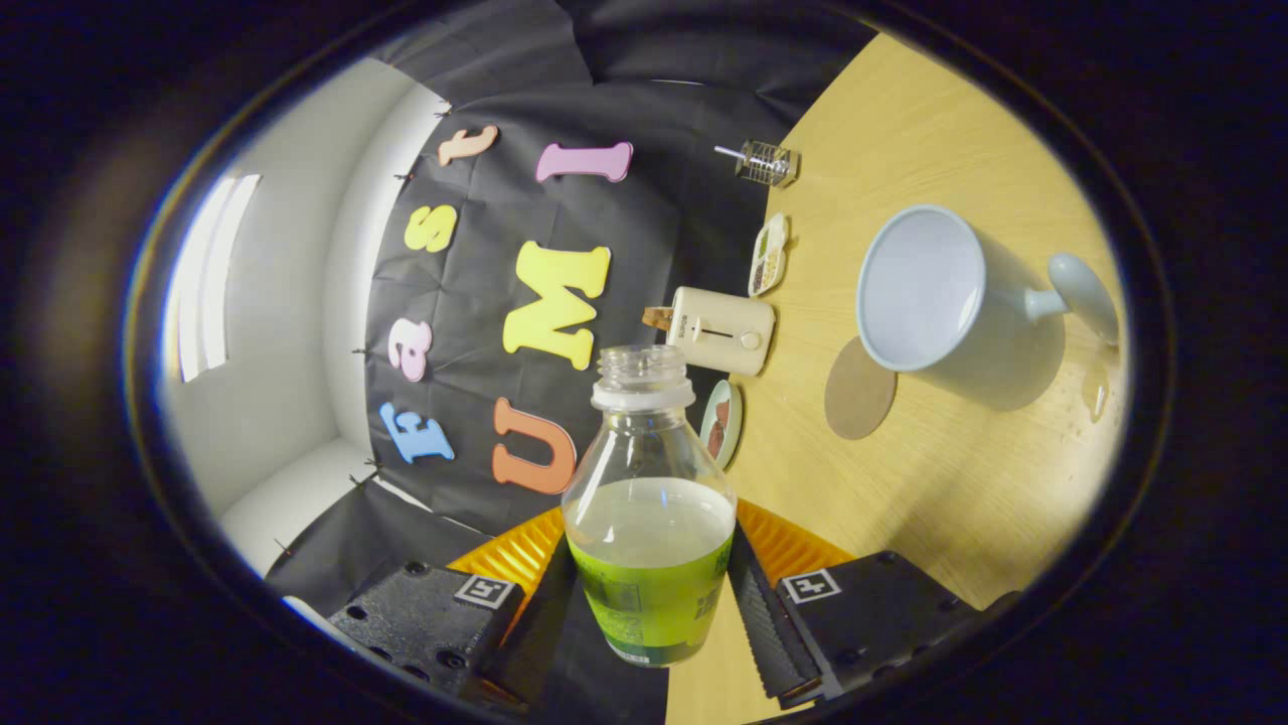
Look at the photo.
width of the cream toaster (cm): 16.0
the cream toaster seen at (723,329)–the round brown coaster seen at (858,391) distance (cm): 24.8
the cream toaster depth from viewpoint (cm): 46.8
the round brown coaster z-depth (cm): 25.1
